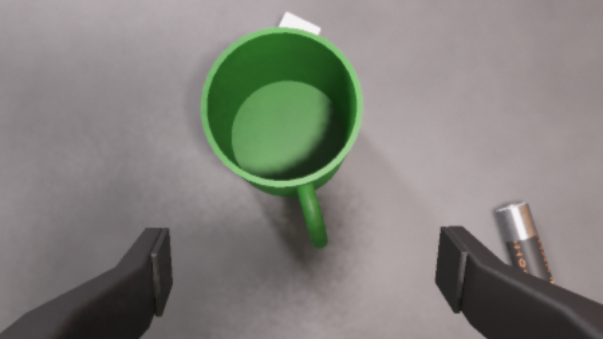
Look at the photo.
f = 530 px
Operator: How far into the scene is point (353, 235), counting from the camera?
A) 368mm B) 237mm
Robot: A) 368mm
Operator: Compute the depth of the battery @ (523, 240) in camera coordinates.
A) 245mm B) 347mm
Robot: B) 347mm
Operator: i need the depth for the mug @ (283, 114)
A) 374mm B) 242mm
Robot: A) 374mm
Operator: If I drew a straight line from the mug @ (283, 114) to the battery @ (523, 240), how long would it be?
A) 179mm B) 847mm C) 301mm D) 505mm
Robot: A) 179mm
